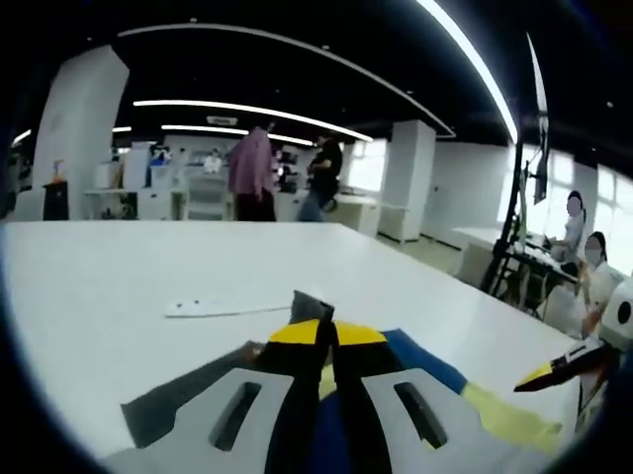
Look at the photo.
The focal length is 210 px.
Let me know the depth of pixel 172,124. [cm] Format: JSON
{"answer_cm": 413.8}
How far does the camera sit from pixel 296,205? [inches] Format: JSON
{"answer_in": 94.4}
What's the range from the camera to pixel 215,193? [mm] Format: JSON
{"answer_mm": 1890}
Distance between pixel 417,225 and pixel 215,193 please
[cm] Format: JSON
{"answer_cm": 405.3}
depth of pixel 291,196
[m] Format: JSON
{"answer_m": 2.355}
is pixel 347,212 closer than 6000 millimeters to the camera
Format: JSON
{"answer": true}
